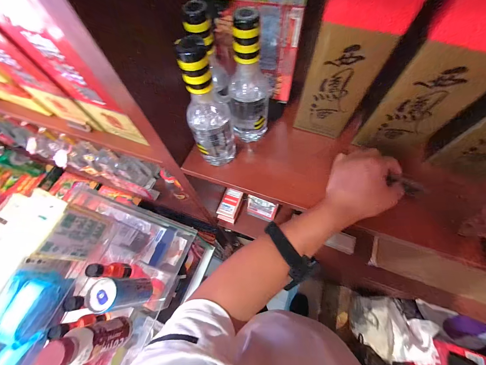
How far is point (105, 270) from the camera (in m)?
0.431
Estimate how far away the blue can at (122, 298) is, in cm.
41.1
